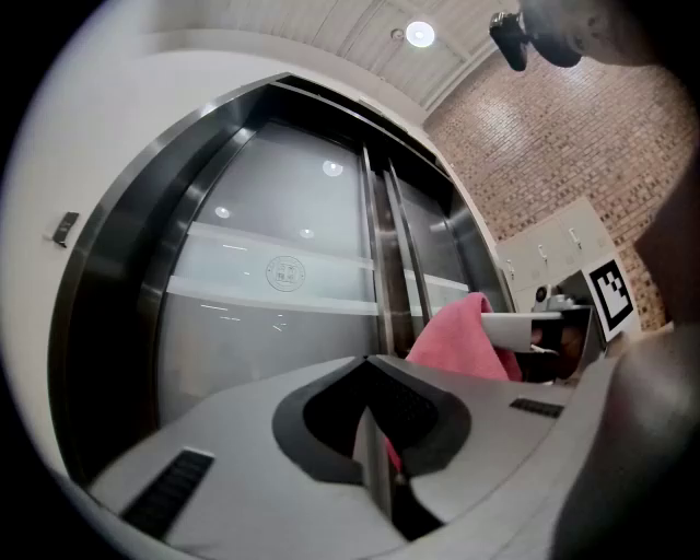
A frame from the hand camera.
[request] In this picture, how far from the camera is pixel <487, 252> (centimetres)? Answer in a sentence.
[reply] Pixel <487, 252> sits 112 cm from the camera.
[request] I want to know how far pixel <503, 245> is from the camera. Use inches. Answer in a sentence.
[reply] Measured from the camera, pixel <503, 245> is 44 in away.
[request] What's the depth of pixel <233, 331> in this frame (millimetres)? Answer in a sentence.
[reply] Seen from the camera, pixel <233, 331> lies at a depth of 386 mm.
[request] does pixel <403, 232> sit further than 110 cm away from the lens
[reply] No.
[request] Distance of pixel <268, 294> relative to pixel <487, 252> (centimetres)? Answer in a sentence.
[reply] Pixel <487, 252> and pixel <268, 294> sit about 149 cm from each other.
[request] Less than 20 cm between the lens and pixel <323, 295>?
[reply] No.
